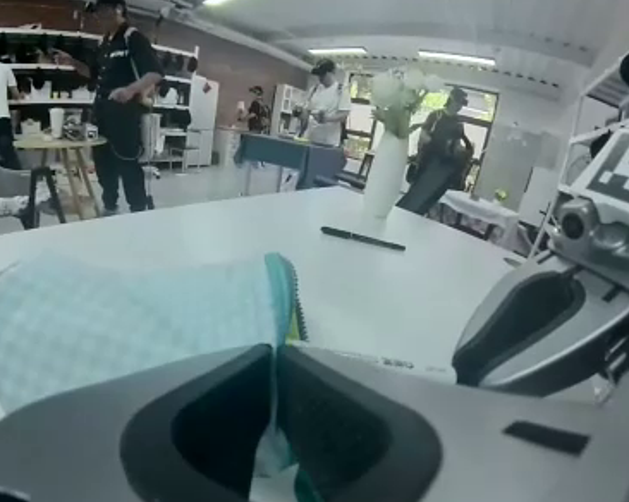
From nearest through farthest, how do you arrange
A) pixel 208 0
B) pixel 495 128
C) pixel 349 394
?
pixel 349 394 → pixel 208 0 → pixel 495 128

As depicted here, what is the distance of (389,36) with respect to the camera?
132.95 inches

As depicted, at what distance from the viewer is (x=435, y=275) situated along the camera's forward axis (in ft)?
1.22

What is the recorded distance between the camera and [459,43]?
309.3 centimetres

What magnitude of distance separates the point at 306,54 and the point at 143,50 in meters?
4.66

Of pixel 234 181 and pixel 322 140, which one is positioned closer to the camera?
pixel 322 140

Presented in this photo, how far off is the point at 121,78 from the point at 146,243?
1.67 metres

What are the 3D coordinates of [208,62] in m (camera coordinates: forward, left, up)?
(3.481, 1.713, 3.206)

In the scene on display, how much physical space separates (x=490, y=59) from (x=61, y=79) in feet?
19.01

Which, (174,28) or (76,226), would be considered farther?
(174,28)

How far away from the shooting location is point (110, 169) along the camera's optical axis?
1.47 m

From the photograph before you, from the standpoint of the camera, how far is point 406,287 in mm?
322

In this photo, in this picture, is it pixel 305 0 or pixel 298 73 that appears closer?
pixel 305 0

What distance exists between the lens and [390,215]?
0.61 metres

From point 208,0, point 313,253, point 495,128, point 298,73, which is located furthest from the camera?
point 298,73

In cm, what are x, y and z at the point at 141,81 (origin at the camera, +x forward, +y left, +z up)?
(114.7, 101.8, 101.9)

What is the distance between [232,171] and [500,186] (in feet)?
16.30

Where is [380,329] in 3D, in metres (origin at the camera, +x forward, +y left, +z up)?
(0.244, -0.063, -0.074)

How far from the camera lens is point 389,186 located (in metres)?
0.54

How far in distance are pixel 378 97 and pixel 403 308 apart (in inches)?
15.32

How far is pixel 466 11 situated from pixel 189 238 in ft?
13.75

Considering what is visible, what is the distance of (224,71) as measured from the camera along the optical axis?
3783mm

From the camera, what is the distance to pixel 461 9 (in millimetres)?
2324
